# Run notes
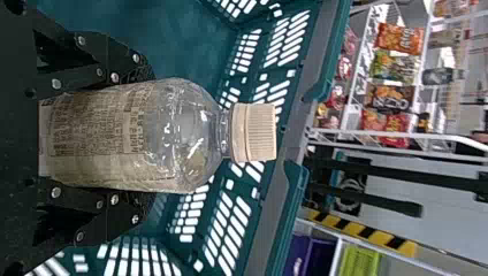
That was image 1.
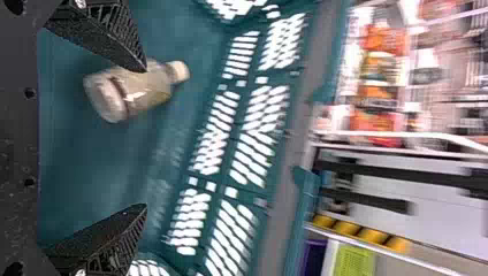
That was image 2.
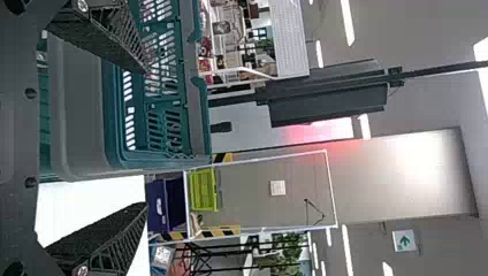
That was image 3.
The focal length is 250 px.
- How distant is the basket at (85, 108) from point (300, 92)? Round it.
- Around 1.36 meters.
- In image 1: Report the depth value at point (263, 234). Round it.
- Around 0.28 meters.
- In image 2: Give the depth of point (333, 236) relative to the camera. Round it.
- Around 1.58 meters.
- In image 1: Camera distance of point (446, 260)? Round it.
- Around 1.46 meters.
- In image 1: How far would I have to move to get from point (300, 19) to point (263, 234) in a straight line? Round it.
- Around 0.31 meters.
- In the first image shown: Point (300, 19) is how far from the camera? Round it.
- Around 0.37 meters.
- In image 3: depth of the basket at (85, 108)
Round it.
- Around 0.21 meters.
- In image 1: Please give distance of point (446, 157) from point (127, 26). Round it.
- Around 1.25 meters.
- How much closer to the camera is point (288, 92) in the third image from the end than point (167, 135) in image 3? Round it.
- 0.18 meters.
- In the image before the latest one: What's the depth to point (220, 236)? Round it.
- Around 0.33 meters.
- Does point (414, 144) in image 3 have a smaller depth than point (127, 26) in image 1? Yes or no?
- No.
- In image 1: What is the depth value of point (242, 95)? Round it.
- Around 0.41 meters.
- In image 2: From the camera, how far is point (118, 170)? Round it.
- Around 0.37 meters.
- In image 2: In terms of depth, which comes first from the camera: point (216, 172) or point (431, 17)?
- Point (216, 172).
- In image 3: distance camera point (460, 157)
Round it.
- Around 2.01 meters.
